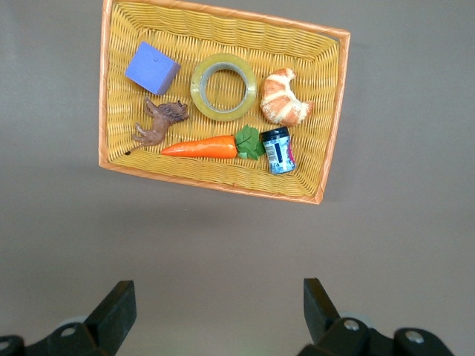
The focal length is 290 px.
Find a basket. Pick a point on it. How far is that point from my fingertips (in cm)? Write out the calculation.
Where the fingertips would meet: pixel (220, 283), depth ≈ 16.4 cm
Basket: pixel (188, 31), depth ≈ 48.9 cm
Forward = object depth - fingertip depth = 48.9 - 16.4 = 32.5 cm
Right of the fingertips ≈ -7.5 cm
Down from the fingertips ≈ -31.3 cm
Total distance = sqrt(forward^2 + right^2 + down^2) = sqrt(32.5^2 + (-7.5)^2 + (-31.3)^2) = 45.7 cm
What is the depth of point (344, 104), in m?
0.52
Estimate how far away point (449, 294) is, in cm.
58.1
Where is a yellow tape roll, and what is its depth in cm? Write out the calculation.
Location: (221, 61)
Opposite edges: (223, 53), (223, 121)
Size in the image = 121 - 53 = 68 px
Physical size ≈ 11.0 cm
Distance = focal length * physical size / size in the image = 290 * 11.0 / 68 = 46.9 cm
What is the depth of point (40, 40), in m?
0.52
